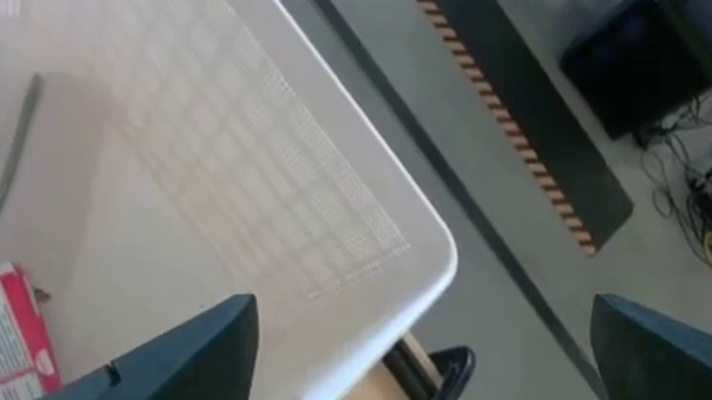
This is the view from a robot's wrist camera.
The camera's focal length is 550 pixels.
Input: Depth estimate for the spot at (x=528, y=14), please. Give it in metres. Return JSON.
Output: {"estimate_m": 2.51}
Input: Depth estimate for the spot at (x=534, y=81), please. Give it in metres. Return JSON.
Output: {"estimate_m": 2.31}
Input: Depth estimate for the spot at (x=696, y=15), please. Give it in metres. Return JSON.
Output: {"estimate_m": 2.10}
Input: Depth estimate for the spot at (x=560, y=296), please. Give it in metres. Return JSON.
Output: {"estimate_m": 1.86}
